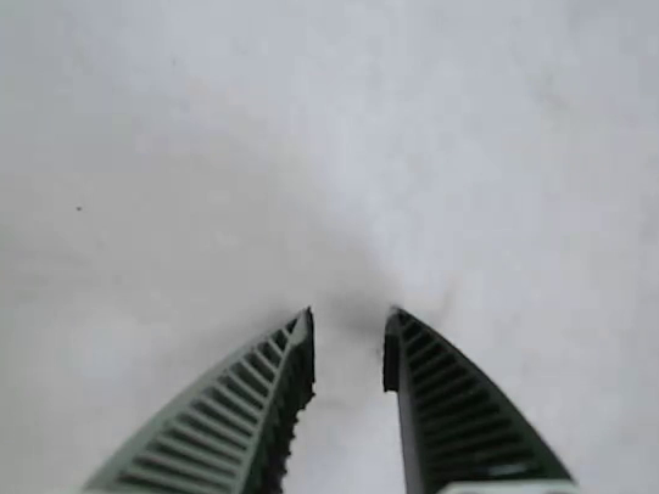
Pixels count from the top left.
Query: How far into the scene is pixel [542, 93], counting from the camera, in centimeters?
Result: Maybe 12 cm.
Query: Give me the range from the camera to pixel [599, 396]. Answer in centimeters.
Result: About 13 cm.
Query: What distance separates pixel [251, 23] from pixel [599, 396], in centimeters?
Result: 12 cm
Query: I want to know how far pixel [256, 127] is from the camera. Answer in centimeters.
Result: Roughly 12 cm from the viewpoint.
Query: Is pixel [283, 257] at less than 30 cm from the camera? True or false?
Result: true
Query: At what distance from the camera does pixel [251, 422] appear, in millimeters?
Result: Estimated at 94 mm.
